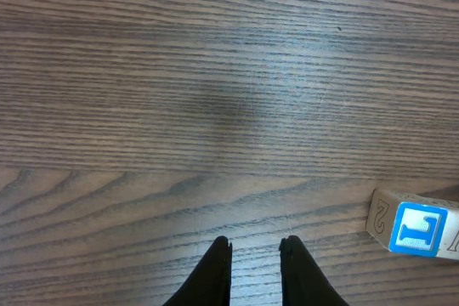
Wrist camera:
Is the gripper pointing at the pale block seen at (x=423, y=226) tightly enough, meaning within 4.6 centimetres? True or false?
false
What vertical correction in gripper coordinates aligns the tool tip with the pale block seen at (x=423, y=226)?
down 3.4 centimetres
